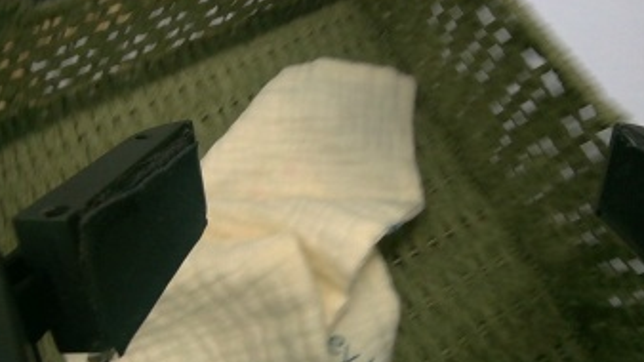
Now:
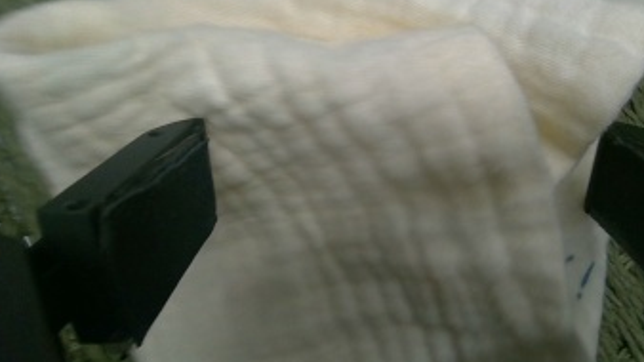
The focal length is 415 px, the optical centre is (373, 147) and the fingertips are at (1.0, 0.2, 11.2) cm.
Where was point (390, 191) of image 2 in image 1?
[251, 318]
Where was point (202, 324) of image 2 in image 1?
out of view
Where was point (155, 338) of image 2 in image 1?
out of view
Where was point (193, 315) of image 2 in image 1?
out of view
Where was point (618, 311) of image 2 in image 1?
out of view
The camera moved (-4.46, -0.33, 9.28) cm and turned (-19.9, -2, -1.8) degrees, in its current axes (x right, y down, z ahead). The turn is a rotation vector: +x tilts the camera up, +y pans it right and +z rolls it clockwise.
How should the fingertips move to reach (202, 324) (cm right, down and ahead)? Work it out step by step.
In image 1: out of view, so can't triangulate
Estimated depth ≈ 11.1 cm
Right of the camera = (x - centre x) × depth / focal length = (202 - 373) × 11.1 / 415 = -4.6 cm
Down from the camera = (y - centre y) × depth / focal length = (324 - 147) × 11.1 / 415 = 4.7 cm
Offset = (right, down, depth) - fingertips = (-4.6, 4.7, 11.1) - (1.0, 0.2, 11.2) = (-5.6, 4.5, -0.1) cm
Would closing now pinch that exact spot? no
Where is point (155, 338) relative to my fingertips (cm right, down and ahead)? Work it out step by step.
In image 1: out of view, so can't triangulate
Estimated depth ≈ 11.2 cm
Right of the camera = (x - centre x) × depth / focal length = (155 - 373) × 11.2 / 415 = -5.9 cm
Down from the camera = (y - centre y) × depth / focal length = (338 - 147) × 11.2 / 415 = 5.2 cm
Offset = (right, down, depth) - fingertips = (-5.9, 5.2, 11.2) - (1.0, 0.2, 11.2) = (-6.9, 5.0, 0.0) cm
Would closing now pinch that exact spot? no
